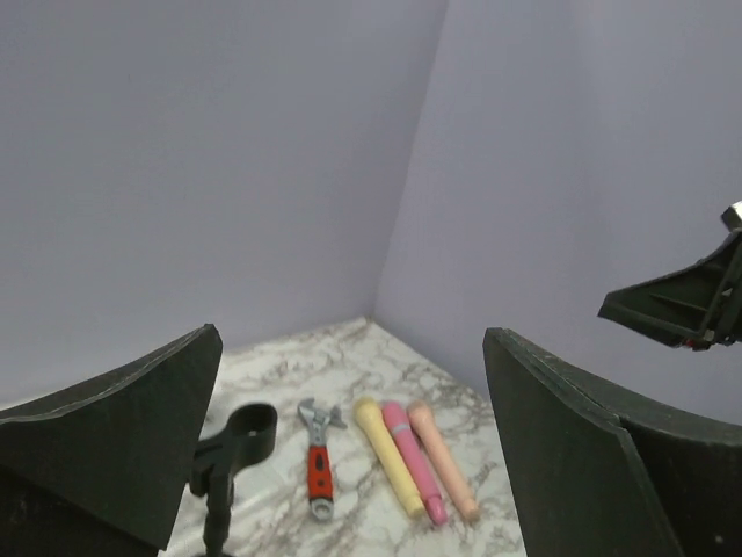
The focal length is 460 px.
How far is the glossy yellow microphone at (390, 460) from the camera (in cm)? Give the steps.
Real size ≈ 22.3 cm
Edge pixels: (360, 399), (419, 517)
Size in the image = √((419 − 360)² + (517 − 399)²) = 132 px
Distance from the camera = focal length × real size ÷ size in the image = 460 × 22.3 ÷ 132 = 77.7 cm
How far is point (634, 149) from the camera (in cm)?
75.7
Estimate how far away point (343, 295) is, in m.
1.133
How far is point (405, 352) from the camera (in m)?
1.093
